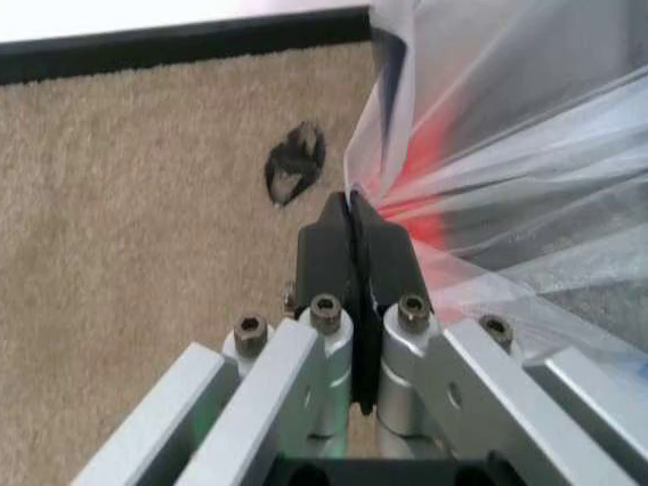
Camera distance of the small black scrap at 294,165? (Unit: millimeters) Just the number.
494

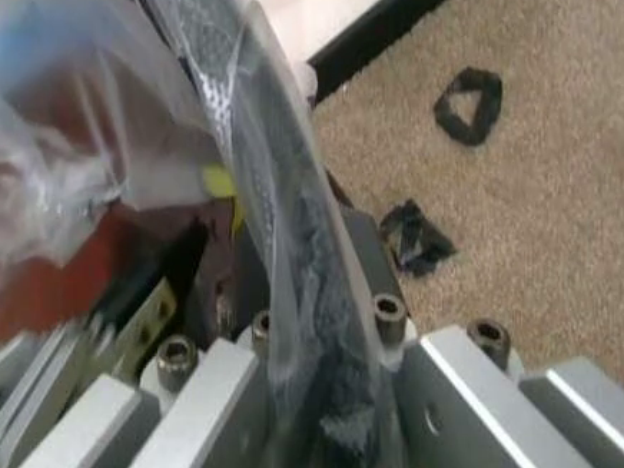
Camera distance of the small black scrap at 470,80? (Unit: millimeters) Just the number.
475

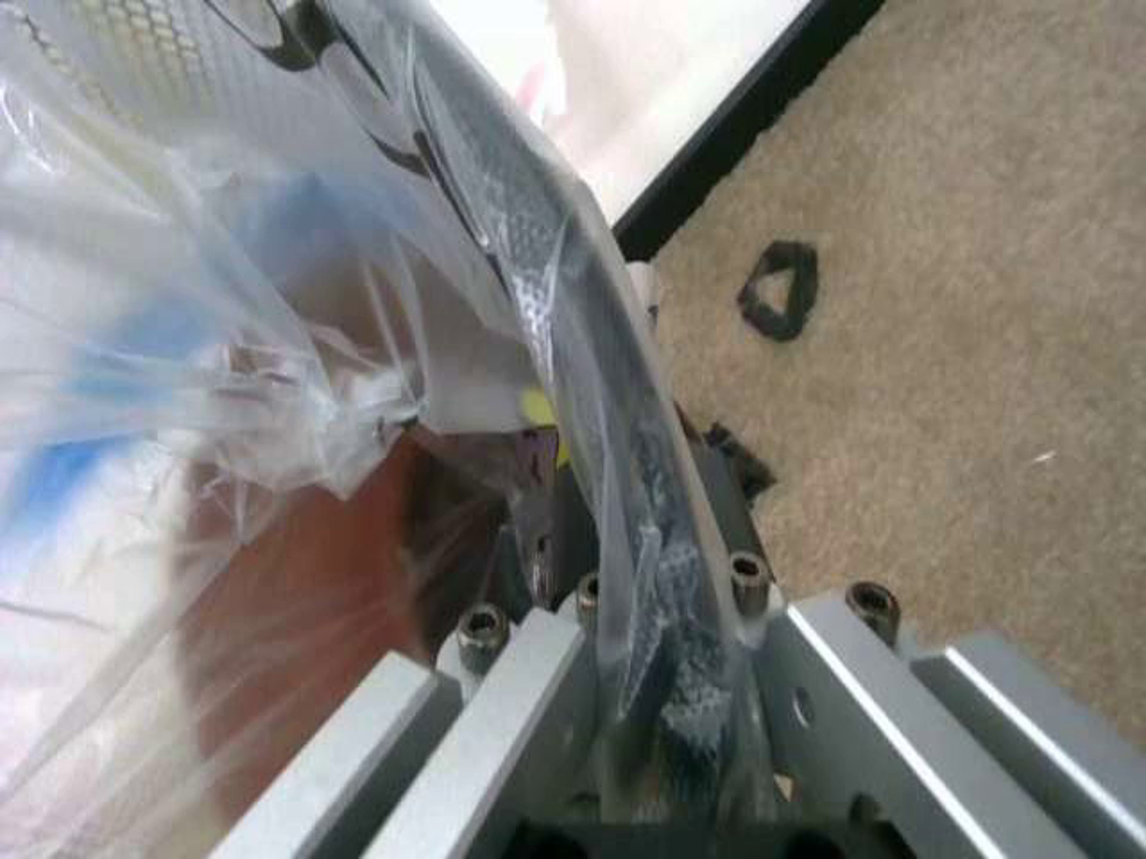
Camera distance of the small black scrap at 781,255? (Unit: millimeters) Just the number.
471

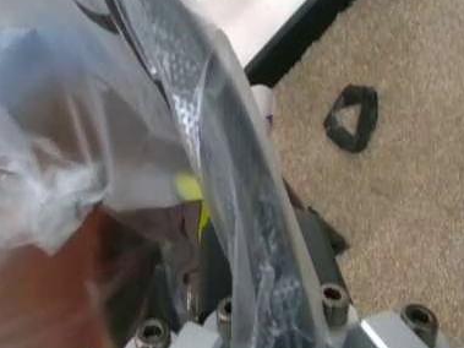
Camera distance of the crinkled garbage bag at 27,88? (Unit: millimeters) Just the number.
151

